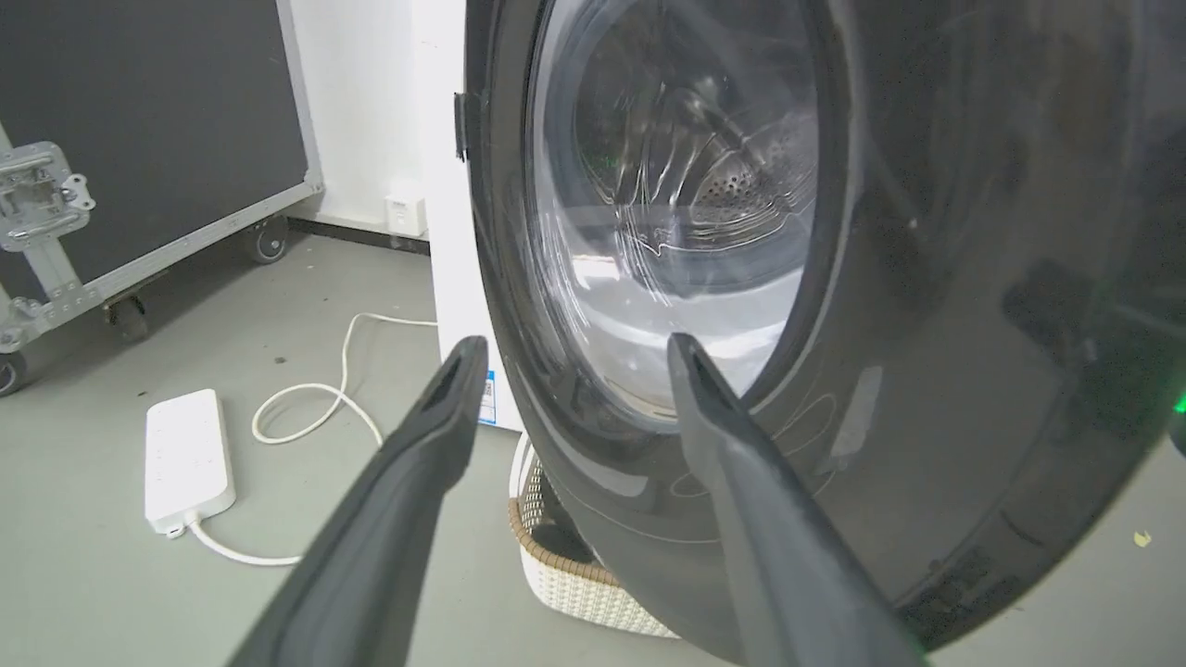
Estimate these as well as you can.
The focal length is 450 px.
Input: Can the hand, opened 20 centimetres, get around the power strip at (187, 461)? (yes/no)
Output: yes
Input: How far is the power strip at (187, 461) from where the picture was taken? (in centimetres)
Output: approx. 59.3 centimetres
